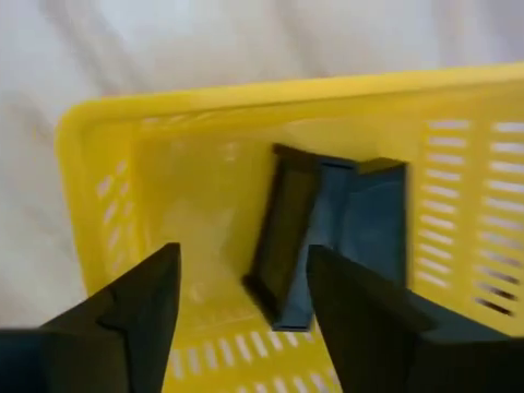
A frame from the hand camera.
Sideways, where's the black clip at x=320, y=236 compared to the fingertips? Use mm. Should be 28 mm to the right.
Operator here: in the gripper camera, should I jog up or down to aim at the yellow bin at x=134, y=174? Shift up, then it points at the yellow bin at x=134, y=174.
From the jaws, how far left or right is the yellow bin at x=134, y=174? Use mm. Maybe 39 mm to the left.
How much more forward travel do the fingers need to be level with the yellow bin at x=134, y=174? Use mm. Close to 31 mm.
